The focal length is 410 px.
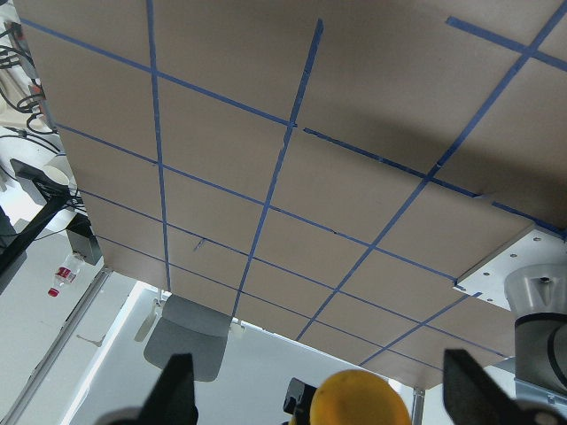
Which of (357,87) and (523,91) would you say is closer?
(523,91)

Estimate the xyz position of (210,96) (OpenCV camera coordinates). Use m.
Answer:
(-0.122, -0.190, 0.672)

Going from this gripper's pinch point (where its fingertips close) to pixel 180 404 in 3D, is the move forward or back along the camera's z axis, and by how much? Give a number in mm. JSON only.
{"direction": "back", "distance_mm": 31}

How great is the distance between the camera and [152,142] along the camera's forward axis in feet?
2.674

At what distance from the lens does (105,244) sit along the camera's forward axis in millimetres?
1287

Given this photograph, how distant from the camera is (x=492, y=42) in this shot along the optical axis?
1.562 feet

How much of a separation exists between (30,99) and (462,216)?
0.933 m

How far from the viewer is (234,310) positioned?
139.2 centimetres

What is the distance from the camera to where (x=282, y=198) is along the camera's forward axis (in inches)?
32.73

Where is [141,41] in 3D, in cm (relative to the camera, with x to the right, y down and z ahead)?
(-22.0, -26.2, 62.8)

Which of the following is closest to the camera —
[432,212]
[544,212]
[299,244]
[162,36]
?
[162,36]

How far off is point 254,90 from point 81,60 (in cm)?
31.2

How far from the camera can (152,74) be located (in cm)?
67.6

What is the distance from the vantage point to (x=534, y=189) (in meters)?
0.621

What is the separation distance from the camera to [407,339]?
3.824 ft

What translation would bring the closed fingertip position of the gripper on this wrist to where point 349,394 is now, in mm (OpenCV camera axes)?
(14, 16, 8)

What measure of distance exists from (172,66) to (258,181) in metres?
0.265

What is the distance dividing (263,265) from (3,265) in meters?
0.709

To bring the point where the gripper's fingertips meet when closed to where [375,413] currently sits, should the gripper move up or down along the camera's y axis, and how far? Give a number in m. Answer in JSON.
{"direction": "down", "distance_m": 0.020}

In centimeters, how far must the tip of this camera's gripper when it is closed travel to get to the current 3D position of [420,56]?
46.3

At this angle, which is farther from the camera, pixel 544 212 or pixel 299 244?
pixel 299 244

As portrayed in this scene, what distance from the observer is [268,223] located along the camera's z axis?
36.07 inches

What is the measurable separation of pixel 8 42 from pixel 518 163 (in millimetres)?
962

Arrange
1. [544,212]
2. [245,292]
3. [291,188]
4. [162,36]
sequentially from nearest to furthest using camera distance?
[162,36] < [544,212] < [291,188] < [245,292]

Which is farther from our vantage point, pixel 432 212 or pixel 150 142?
pixel 150 142

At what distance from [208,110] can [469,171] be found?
43.3cm

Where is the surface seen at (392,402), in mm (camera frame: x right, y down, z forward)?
(42, 75, 163)
